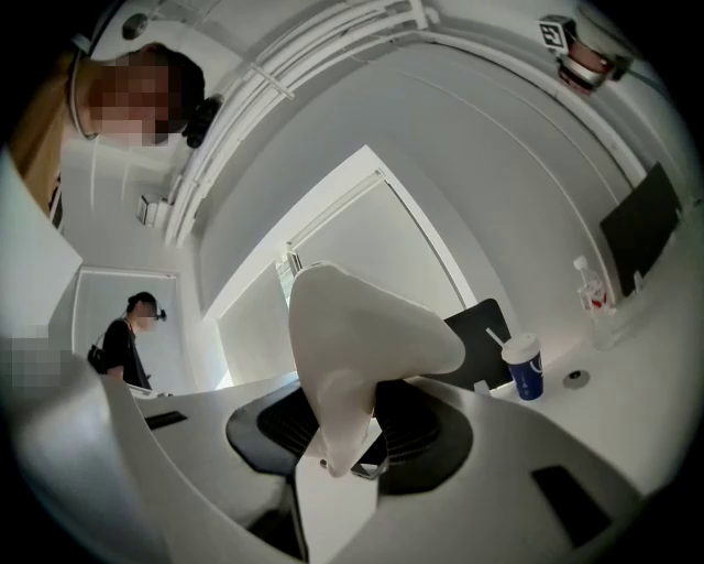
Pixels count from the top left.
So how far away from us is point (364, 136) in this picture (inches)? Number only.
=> 25.5
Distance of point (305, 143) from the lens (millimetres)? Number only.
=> 852
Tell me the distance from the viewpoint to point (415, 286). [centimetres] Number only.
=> 71.0
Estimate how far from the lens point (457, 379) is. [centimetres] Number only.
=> 36.7
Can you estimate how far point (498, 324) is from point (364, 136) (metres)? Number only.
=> 0.929
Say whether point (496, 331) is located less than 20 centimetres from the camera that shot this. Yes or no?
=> no
